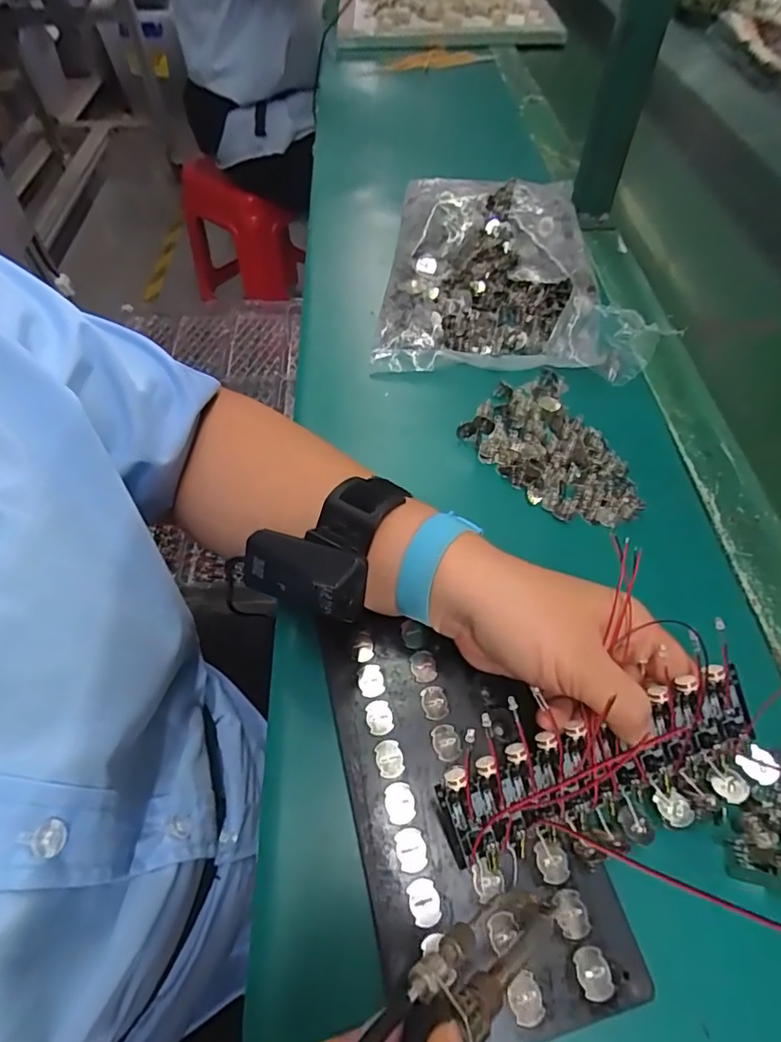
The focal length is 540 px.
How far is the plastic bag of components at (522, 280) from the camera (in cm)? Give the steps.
Edge pixels: (380, 317), (675, 332)
Actual size ≈ 28.3 cm
Apparent size = √((675 - 380)² + (332 - 317)²) = 295 px
Distance = focal length · actual size / apparent size = 540 · 28.3 / 295 = 51.8 cm
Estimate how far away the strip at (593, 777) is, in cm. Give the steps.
Edge pixels: (435, 789), (750, 740)
Actual size ≈ 15.5 cm
Apparent size = √((750 - 435)² + (789 - 740)²) = 319 px
Distance = focal length · actual size / apparent size = 540 · 15.5 / 319 = 26.2 cm
